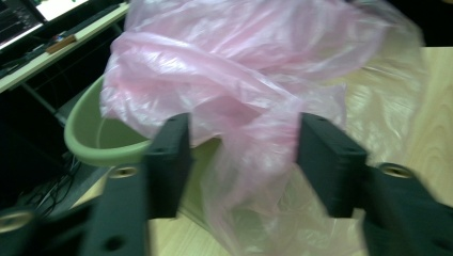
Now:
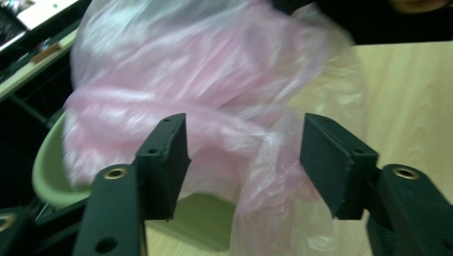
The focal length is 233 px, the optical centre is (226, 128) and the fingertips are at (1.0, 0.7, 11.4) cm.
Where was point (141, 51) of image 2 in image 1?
[186, 5]
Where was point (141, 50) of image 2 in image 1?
[187, 4]
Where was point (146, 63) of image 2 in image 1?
[188, 17]
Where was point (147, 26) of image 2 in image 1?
out of view
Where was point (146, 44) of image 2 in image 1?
[192, 1]
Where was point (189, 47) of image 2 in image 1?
[230, 10]
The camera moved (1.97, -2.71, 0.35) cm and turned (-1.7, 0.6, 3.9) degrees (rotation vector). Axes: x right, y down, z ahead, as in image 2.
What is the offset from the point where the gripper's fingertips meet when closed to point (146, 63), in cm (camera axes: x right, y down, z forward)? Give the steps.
Same point in image 1: (188, 17)
Lens distortion: small
With the camera's turn undone = (188, 17) rotated by (1.7, -0.6, -3.9) degrees = (177, 11)
Disparity in y = 11 − 63 = -52 px
Pixels from centre = 11 − 128 = -117 px
Depth = (focal length × move down − pixels from centre × move ahead) / disparity = (233 × (-2.71) − (-117) × 0.35) / (-52) = (-631.43 − (-40.95)) / (-52) = -590.48 / (-52) = 11.4 cm
Right of the camera = (x − centre x) × depth / focal length = (146 − 226) × 11.4 / 233 = -3.9 cm
Down from the camera = (y − centre y) × depth / focal length = (63 − 128) × 11.4 / 233 = -3.2 cm
From the fingertips = (right, down, depth) − fingertips = (-3.9, -3.2, 11.4) − (1.0, 0.7, 11.4) = (-4.9, -3.9, 0.0) cm
Between the fingers? no
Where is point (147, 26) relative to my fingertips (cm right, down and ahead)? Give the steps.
Same point in image 1: out of view, so can't triangulate
Depth by eye ≈ 13.2 cm
Right of the camera = (x − centre x) × depth / focal length = (147 − 226) × 13.2 / 233 = -4.5 cm
Down from the camera = (y − centre y) × depth / focal length = (26 − 128) × 13.2 / 233 = -5.8 cm
From the fingertips = (right, down, depth) − fingertips = (-4.5, -5.8, 13.2) − (1.0, 0.7, 11.4) = (-5.5, -6.5, 1.8) cm
Between the fingers? no
